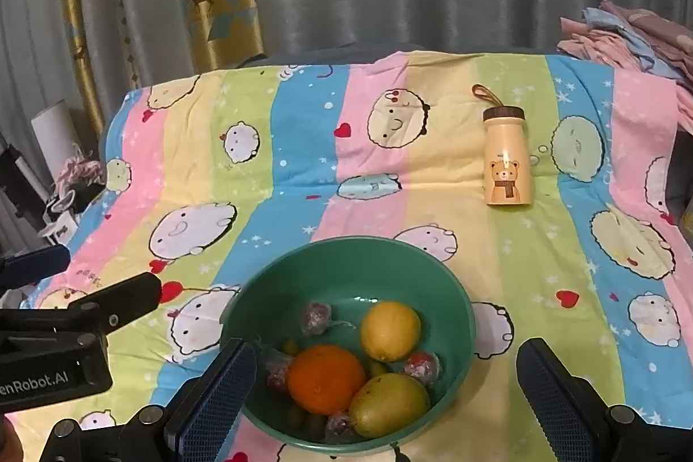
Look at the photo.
Quick check: width of the lemon near x=391, y=326 (centimeters)?
=> 5.2 centimeters
Which is more close to camera, the orange near x=325, y=375 or the green bowl near x=354, y=272?
=> the orange
